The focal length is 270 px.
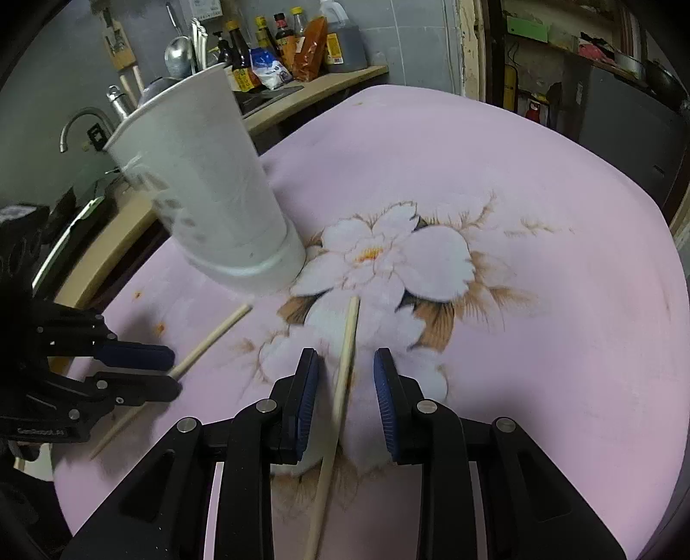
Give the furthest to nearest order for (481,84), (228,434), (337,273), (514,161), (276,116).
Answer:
(481,84) > (276,116) > (514,161) > (337,273) > (228,434)

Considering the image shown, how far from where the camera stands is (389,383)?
0.09 m

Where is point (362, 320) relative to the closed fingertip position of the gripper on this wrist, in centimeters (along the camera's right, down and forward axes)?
(0.9, -2.0, 0.3)

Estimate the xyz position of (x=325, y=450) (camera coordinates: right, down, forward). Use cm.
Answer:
(-0.7, 7.1, 10.0)

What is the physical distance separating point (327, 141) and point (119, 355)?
26.6 centimetres

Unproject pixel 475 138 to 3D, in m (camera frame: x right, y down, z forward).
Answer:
(0.131, -0.147, 0.206)

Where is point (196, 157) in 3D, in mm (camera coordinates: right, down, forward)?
(-61, -55, 90)

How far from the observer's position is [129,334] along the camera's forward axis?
0.17 meters

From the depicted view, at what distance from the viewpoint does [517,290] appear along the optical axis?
123mm

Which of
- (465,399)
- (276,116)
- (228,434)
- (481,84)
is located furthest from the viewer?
(481,84)

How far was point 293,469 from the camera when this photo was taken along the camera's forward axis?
0.10m

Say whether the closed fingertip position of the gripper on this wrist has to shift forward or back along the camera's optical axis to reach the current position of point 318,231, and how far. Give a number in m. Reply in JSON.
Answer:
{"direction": "forward", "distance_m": 0.049}

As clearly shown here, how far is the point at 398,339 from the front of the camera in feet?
0.40

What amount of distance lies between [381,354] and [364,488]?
61 mm

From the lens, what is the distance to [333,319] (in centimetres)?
13.5

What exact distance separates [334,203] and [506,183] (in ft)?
0.45

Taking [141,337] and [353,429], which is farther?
[141,337]

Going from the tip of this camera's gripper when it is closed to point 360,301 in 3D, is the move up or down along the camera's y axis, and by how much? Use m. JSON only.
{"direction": "up", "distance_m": 0.029}

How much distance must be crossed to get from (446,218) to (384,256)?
51mm

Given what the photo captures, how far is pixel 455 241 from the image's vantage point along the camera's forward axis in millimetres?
147

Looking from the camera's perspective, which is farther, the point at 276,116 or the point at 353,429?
the point at 276,116

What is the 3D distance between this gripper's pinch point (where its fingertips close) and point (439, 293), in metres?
0.06

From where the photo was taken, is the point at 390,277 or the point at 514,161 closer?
the point at 390,277

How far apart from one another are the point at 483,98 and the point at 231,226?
0.72 metres

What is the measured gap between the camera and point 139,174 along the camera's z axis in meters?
0.10

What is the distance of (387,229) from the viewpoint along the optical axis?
0.535 feet

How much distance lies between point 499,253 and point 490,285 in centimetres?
2.5
